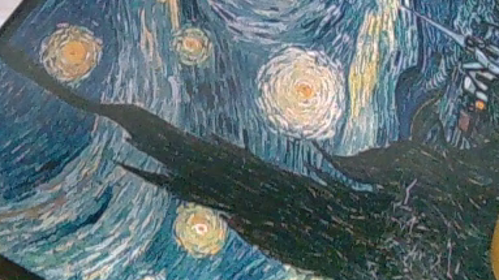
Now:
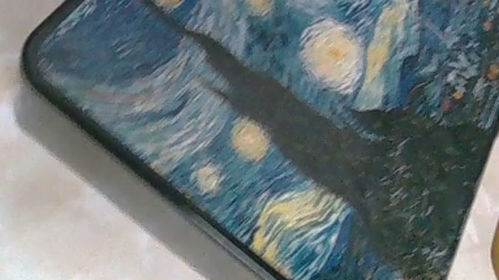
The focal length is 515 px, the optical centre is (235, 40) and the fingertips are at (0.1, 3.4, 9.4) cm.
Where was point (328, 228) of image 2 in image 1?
out of view
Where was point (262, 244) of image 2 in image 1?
out of view
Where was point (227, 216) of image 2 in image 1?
out of view
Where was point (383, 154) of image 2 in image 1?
[386, 206]
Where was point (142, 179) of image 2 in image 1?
out of view
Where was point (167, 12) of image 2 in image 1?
[73, 88]
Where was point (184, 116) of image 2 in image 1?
[108, 218]
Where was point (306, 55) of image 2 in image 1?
[267, 100]
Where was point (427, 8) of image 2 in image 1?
[426, 0]
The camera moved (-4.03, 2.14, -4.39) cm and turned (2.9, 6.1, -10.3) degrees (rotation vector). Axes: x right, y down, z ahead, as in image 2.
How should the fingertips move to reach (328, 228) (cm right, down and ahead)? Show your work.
In image 1: out of view, so can't triangulate
Depth by eye ≈ 18.6 cm
Right of the camera = (x − centre x) × depth / focal length = (328 − 235) × 18.6 / 515 = 3.4 cm
Down from the camera = (y − centre y) × depth / focal length = (228 − 40) × 18.6 / 515 = 6.8 cm
Offset = (right, down, depth) − fingertips = (3.4, 6.8, 18.6) − (0.1, 3.4, 9.4) = (3.3, 3.4, 9.2) cm
Would closing now pinch that exact spot? no
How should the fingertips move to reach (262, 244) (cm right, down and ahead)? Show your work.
In image 1: out of view, so can't triangulate
Depth by eye ≈ 17.4 cm
Right of the camera = (x − centre x) × depth / focal length = (262 − 235) × 17.4 / 515 = 0.9 cm
Down from the camera = (y − centre y) × depth / focal length = (244 − 40) × 17.4 / 515 = 6.9 cm
Offset = (right, down, depth) − fingertips = (0.9, 6.9, 17.4) − (0.1, 3.4, 9.4) = (0.8, 3.5, 8.0) cm
Would closing now pinch that exact spot? no
